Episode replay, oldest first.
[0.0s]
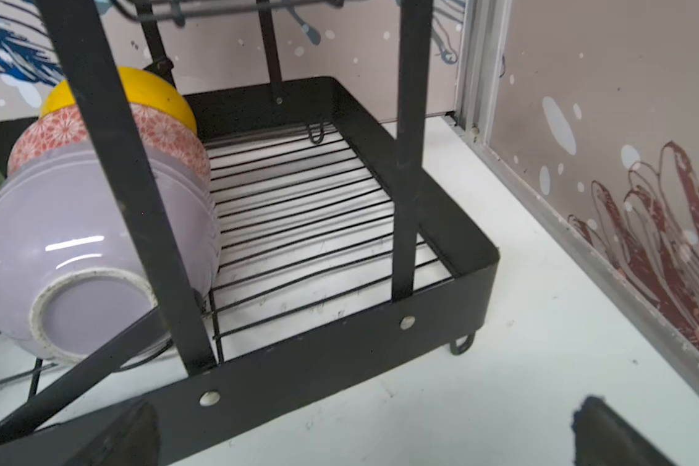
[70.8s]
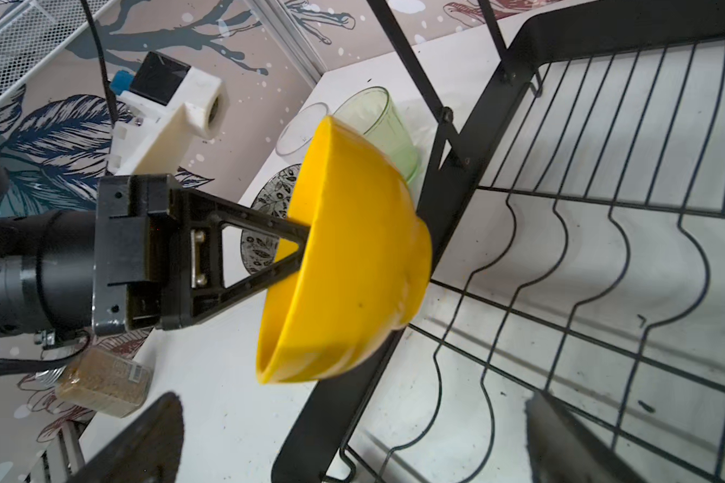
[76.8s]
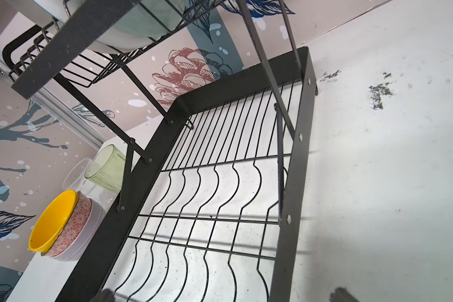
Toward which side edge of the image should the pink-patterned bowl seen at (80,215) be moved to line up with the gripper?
right
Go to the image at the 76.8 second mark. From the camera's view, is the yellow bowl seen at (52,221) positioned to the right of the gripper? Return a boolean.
false
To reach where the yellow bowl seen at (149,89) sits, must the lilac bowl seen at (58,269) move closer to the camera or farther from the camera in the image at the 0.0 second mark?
farther
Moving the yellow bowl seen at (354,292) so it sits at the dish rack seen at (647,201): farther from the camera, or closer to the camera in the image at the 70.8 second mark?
farther
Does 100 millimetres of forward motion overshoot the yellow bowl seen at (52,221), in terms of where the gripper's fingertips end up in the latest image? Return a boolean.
false
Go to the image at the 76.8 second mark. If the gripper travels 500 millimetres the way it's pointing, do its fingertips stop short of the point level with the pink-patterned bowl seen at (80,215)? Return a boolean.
false
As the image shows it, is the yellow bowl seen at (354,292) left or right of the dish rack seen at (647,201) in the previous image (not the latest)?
left
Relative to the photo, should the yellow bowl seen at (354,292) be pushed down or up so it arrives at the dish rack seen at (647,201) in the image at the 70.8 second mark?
up
